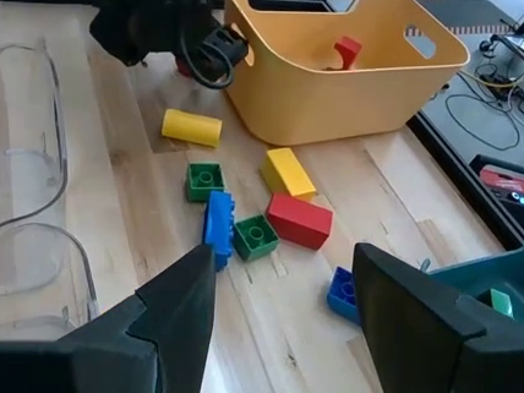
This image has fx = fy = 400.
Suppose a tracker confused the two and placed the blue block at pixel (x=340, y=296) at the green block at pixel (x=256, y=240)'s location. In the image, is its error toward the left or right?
left

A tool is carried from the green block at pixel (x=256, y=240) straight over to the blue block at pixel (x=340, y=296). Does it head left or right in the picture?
right

